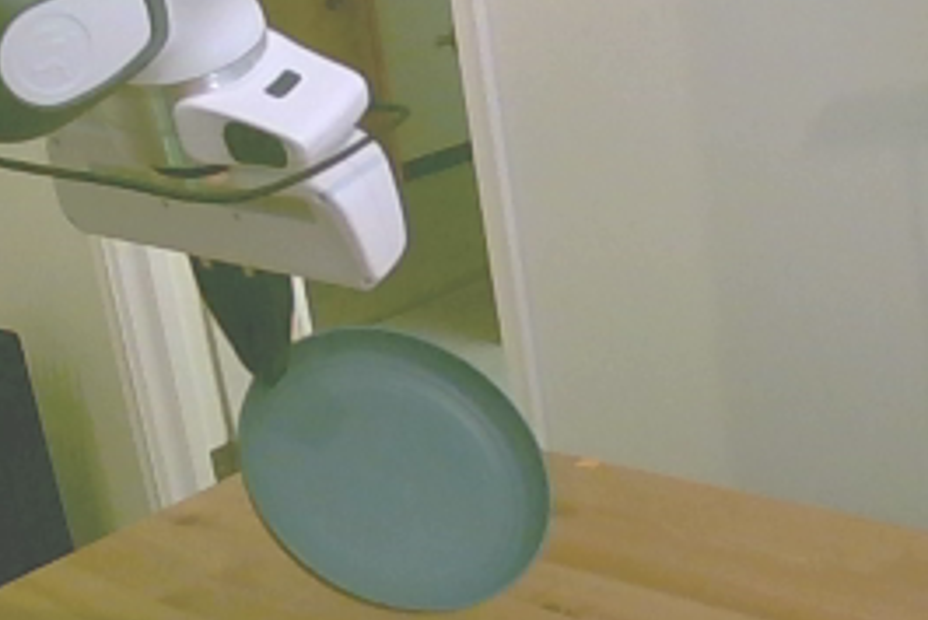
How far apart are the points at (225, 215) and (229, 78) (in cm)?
8.8
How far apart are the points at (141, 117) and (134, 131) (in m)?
0.011
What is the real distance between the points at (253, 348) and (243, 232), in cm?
9.8
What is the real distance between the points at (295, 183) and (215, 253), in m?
0.096
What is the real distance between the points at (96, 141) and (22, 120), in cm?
14.8
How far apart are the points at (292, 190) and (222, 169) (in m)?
0.037
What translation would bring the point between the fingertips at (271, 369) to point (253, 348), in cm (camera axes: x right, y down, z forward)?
-0.6, -1.3, -1.8
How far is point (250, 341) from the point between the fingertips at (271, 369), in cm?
3.0
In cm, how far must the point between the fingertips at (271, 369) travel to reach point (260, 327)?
4.6
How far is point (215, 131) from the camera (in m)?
0.652
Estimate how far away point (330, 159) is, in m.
0.670
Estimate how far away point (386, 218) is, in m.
0.696
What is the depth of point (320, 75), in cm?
67.9
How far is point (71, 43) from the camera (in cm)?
56.8
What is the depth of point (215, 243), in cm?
72.8
